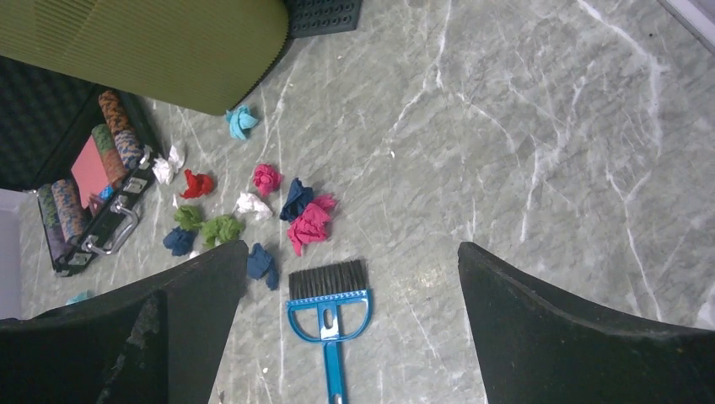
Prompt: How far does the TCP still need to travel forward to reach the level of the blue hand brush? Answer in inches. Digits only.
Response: 4.1

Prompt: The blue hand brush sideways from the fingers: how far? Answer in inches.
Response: left: 1.3

